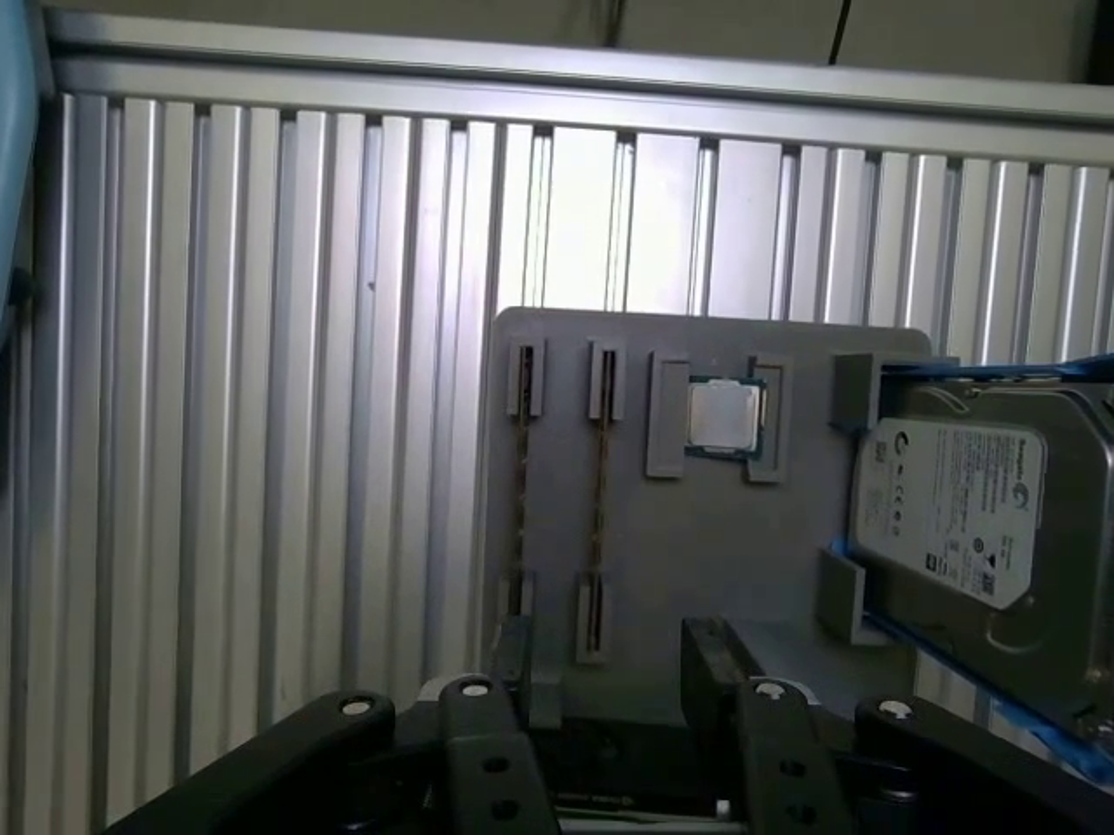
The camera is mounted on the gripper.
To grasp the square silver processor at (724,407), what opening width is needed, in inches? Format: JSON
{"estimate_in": 1.3}

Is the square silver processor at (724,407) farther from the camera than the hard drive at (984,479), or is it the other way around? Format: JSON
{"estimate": "square silver processor"}

